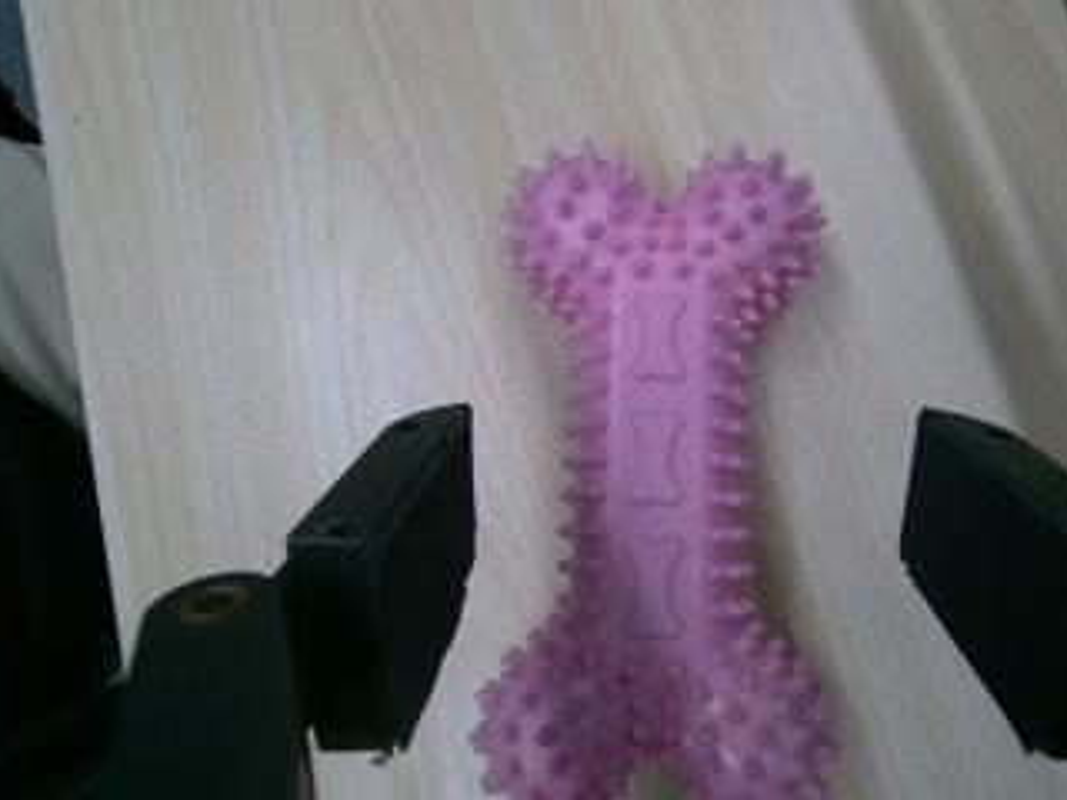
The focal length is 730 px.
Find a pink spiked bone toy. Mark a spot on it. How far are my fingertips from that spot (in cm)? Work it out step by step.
Where the fingertips would meet: pixel (676, 442), depth ~ 11.2 cm
Pink spiked bone toy: pixel (651, 675), depth ~ 11.2 cm
Forward = object depth - fingertip depth = 11.2 - 11.2 = 0.0 cm
Right of the fingertips ~ -0.4 cm
Down from the fingertips ~ 3.6 cm
Straight-line distance = sqrt(forward**2 + right**2 + down**2) = sqrt(0.0**2 + (-0.4)**2 + 3.6**2) = 3.6 cm
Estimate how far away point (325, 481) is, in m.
0.150
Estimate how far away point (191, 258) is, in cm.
16.2
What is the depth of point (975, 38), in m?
0.160
